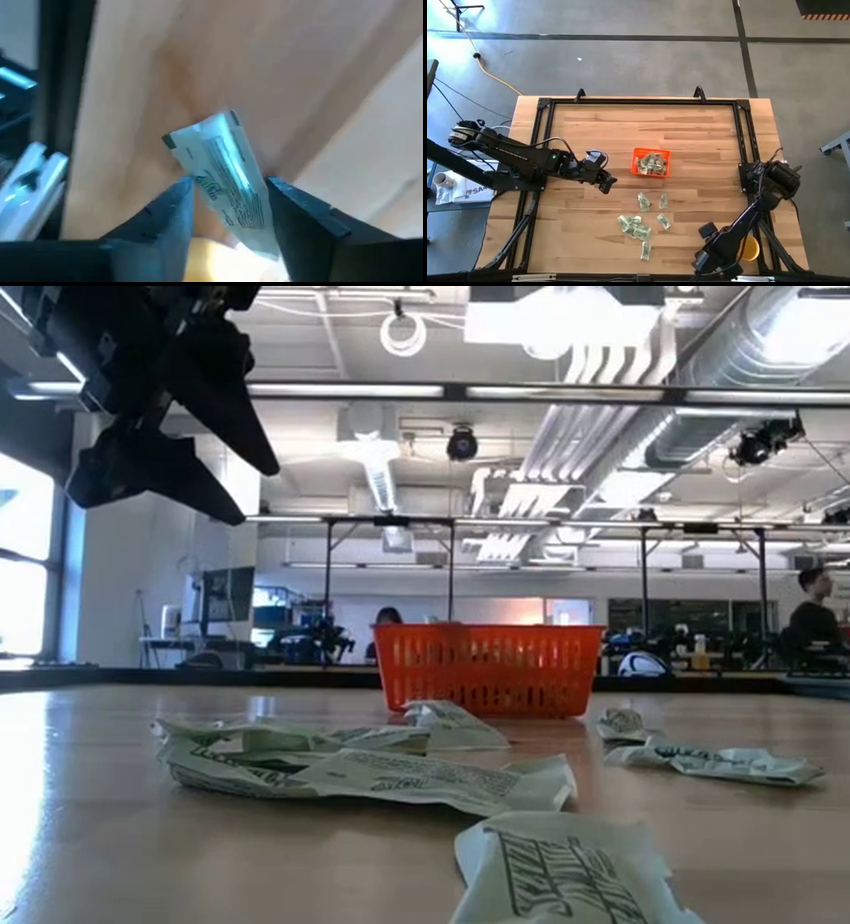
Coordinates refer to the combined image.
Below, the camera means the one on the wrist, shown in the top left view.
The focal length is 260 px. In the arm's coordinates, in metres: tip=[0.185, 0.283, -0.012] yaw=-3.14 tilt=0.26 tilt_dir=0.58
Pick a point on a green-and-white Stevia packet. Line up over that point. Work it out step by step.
Green-and-white Stevia packet: pixel (224, 182)
Going straight down, the gripper lands at: (233, 185)
Offset right in the picture ≈ -0.002 m
Offset up in the picture ≈ 0.009 m
Picture right, in the arm's axes = (cos(yaw), sin(yaw)) = (cos(-3.14), sin(-3.14)) = (-1.000, -0.002)
Picture up, in the arm's axes = (-sin(yaw), cos(yaw)) = (0.002, -1.000)
Move = offset right · picture right + offset up · picture up = -0.002 · (-1.000, -0.002) + 0.009 · (0.002, -1.000) = (0.002, -0.009) m
New position = tip + move = (0.185, 0.283) + (0.002, -0.009) = (0.187, 0.274) m
Length of the move = √(0.002² + (-0.009)²) = 0.009 m
Lined up before the move (within 0.02 m)? 0.009 < 0.02, so yes
